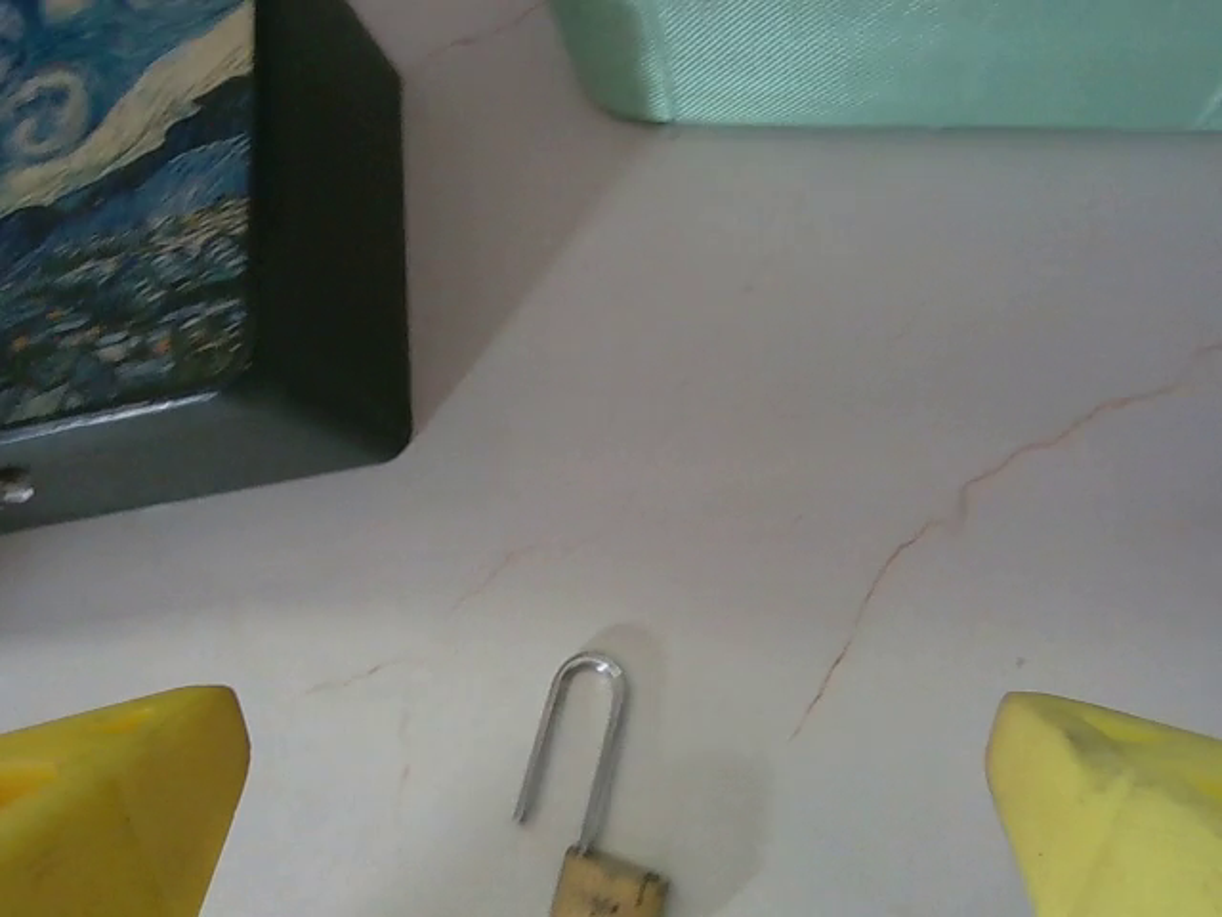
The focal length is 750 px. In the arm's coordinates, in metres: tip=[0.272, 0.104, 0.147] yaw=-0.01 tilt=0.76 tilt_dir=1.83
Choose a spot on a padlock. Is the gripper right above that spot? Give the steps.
Padlock: pixel (608, 883)
Spot straight below the gripper: (726, 687)
Offset right in the picture ~ -0.033 m
Offset up in the picture ~ -0.052 m
Picture right, in the arm's axes = (cos(yaw), sin(yaw)) = (cos(-0.01), sin(-0.01)) = (1.000, -0.010)
Picture up, in the arm's axes = (-sin(yaw), cos(yaw)) = (0.010, 1.000)
Move = offset right * picture right + offset up * picture up = -0.033 * (1.000, -0.010) + (-0.052) * (0.010, 1.000) = (-0.034, -0.052) m
New position = tip + move = (0.272, 0.104) + (-0.034, -0.052) = (0.238, 0.052) m
Length of the move = sqrt((-0.034)**2 + (-0.052)**2) = 0.062 m
Lined up (within 0.02 m)? 0.062 >= 0.02, so no
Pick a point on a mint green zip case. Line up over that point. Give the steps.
Mint green zip case: pixel (900, 58)
Spot straight below the gripper: (726, 687)
Offset right in the picture ~ 0.059 m
Offset up in the picture ~ 0.174 m
Picture right, in the arm's axes = (cos(yaw), sin(yaw)) = (cos(-0.01), sin(-0.01)) = (1.000, -0.010)
Picture up, in the arm's axes = (-sin(yaw), cos(yaw)) = (0.010, 1.000)
Move = offset right * picture right + offset up * picture up = 0.059 * (1.000, -0.010) + 0.174 * (0.010, 1.000) = (0.061, 0.173) m
New position = tip + move = (0.272, 0.104) + (0.061, 0.173) = (0.333, 0.277) m
Length of the move = sqrt(0.061**2 + 0.173**2) = 0.183 m
Lined up already (within 0.02 m)? 0.183 >= 0.02, so no
